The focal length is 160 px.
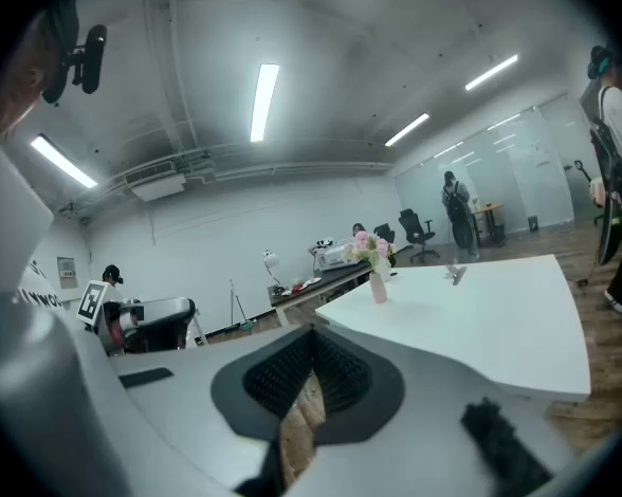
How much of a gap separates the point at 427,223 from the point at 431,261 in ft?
2.894

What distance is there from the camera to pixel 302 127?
310.1 cm

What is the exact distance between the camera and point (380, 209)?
14.143 feet

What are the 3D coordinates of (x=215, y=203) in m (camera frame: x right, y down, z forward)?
(-1.959, -0.910, 2.920)

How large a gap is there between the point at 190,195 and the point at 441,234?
6.105 m

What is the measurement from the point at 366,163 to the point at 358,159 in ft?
1.515

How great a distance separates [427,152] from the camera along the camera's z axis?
10.691 ft

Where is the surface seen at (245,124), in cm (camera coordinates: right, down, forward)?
(-122.1, -230.1, 239.2)

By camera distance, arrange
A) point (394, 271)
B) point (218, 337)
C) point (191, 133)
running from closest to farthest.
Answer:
point (394, 271) → point (191, 133) → point (218, 337)

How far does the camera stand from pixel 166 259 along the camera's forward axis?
2482 millimetres

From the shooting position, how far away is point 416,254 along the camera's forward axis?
3.305m

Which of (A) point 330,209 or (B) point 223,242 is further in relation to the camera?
(A) point 330,209

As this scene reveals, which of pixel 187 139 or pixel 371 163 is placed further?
pixel 371 163

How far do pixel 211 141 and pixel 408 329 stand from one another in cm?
382.7

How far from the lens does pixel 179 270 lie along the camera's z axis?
255.0cm

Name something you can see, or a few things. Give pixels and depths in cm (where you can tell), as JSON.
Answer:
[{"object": "table", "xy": [482, 311]}, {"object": "vase", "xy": [378, 286], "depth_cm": 60.1}]

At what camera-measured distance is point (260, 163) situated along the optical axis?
307.8 centimetres

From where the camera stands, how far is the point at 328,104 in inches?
101.15
